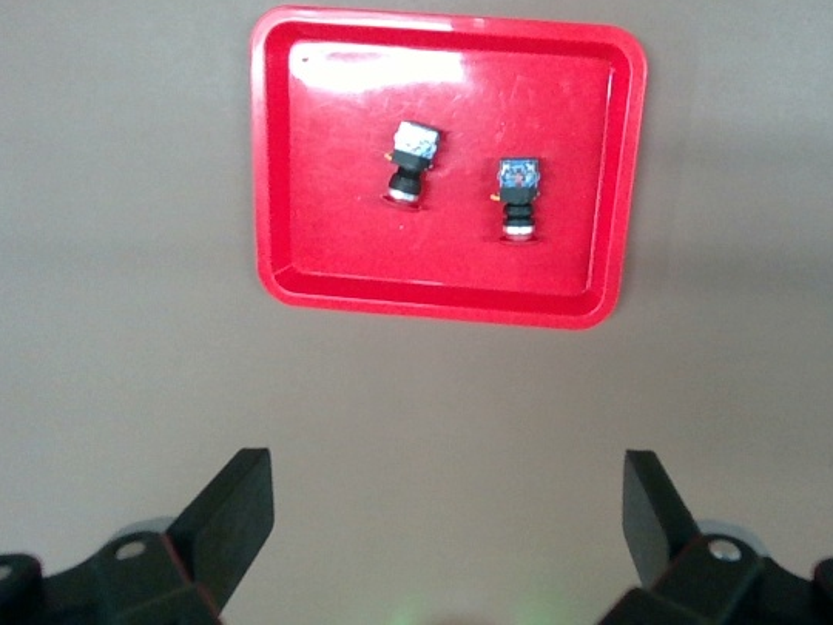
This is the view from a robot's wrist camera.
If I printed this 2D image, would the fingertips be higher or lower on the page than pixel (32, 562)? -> Higher
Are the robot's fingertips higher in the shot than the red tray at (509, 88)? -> No
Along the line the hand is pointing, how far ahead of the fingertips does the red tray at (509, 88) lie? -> 0.380 m
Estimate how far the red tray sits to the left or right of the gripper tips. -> Right by 0.030 m
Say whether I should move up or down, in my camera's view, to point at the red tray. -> Up
